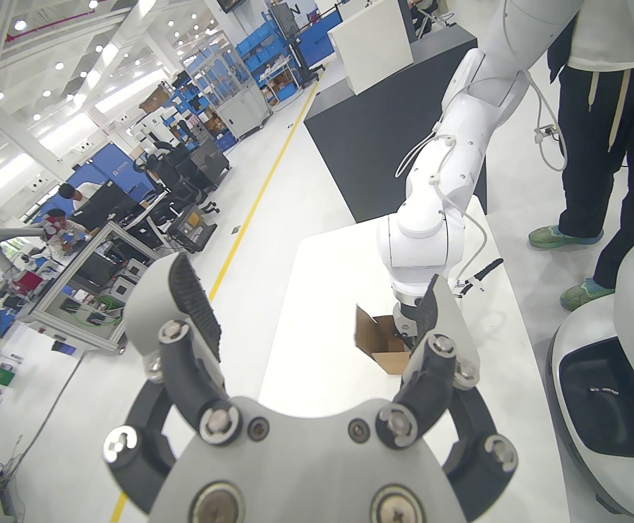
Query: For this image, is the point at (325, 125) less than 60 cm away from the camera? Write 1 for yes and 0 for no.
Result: 0
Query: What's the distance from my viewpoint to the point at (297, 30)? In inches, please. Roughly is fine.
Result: 235
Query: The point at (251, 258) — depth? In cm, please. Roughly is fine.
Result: 232
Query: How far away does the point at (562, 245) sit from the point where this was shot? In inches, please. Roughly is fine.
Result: 41
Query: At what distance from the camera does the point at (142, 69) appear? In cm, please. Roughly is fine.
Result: 659
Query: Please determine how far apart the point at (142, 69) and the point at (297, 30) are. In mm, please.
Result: 4754
